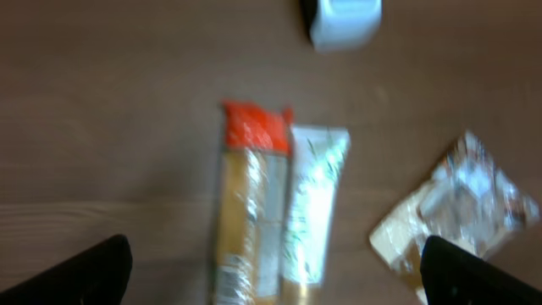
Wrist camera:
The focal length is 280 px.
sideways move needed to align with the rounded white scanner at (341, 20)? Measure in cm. 9.0 cm to the right
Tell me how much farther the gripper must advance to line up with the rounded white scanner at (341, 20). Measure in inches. 12.8 in
